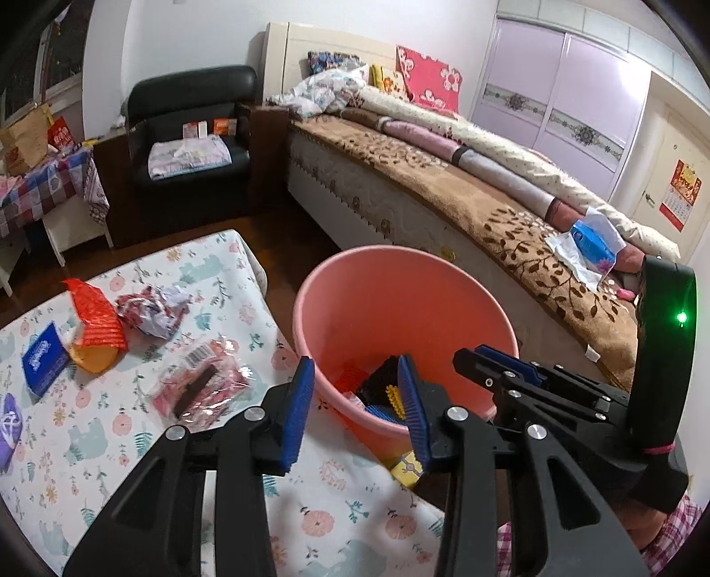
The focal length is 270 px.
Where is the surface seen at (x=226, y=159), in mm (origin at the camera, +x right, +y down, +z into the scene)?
(-555, -574, 983)

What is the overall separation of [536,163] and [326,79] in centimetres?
109.1

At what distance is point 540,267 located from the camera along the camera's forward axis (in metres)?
0.43

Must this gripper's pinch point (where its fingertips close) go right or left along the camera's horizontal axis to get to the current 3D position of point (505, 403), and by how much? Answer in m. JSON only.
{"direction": "right", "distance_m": 0.066}

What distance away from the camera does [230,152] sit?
3.333ft

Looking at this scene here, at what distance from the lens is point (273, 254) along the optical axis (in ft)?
3.62

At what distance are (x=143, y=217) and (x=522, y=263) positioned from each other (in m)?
1.38

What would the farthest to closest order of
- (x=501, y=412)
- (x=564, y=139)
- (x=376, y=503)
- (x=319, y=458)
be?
1. (x=564, y=139)
2. (x=319, y=458)
3. (x=376, y=503)
4. (x=501, y=412)

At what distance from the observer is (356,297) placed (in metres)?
0.34

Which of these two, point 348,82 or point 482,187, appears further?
point 348,82

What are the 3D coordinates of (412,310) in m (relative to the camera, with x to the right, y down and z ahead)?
(0.076, 0.023, 0.365)

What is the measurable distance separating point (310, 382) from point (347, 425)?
0.358ft

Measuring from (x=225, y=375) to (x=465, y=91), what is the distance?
125.78 inches

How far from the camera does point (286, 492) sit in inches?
6.00

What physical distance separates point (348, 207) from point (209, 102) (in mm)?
1140

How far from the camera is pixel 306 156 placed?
1.05 metres

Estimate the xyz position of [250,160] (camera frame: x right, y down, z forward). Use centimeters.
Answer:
(-47.1, -59.2, 106.2)

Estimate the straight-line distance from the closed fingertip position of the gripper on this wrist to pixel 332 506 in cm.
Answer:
11.9

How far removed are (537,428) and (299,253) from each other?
1.13m

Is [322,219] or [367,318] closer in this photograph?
[367,318]

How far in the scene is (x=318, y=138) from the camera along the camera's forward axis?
91.3 centimetres

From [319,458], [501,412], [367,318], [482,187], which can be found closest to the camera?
[501,412]

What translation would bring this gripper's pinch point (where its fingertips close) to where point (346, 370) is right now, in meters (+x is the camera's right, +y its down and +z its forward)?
(-0.015, 0.088, 0.292)

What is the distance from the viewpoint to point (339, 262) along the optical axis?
29.2 centimetres

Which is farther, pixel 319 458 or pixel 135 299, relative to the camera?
pixel 135 299

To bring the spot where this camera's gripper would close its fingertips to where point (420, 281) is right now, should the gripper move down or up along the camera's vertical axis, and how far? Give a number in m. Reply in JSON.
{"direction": "up", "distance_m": 0.049}

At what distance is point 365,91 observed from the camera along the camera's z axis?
1107 mm
